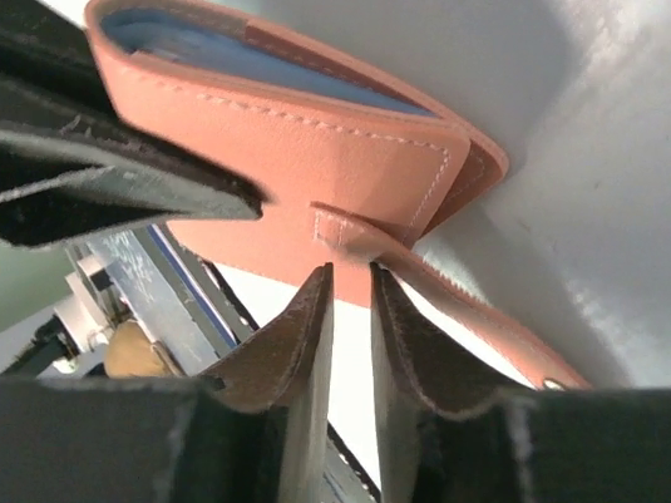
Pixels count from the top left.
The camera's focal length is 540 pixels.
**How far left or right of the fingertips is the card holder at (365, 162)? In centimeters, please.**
Right by 0.3 cm.

